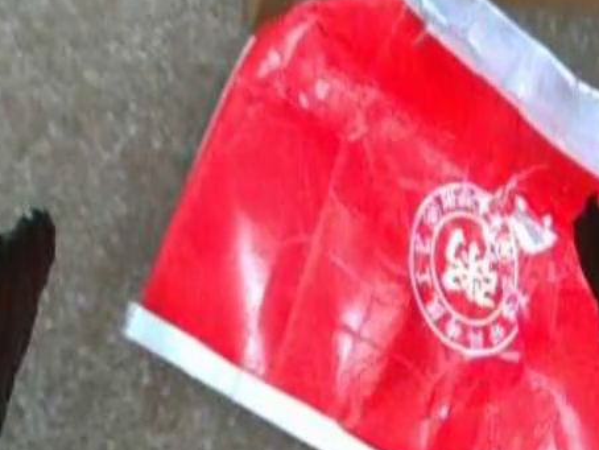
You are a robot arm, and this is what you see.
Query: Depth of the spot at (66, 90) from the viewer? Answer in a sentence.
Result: It's 0.191m away.
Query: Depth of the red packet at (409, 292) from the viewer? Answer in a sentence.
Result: It's 0.177m away.
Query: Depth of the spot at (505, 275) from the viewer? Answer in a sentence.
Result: It's 0.187m away.
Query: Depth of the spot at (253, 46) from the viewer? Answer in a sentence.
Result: It's 0.176m away.
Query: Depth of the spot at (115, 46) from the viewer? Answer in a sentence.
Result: It's 0.200m away.
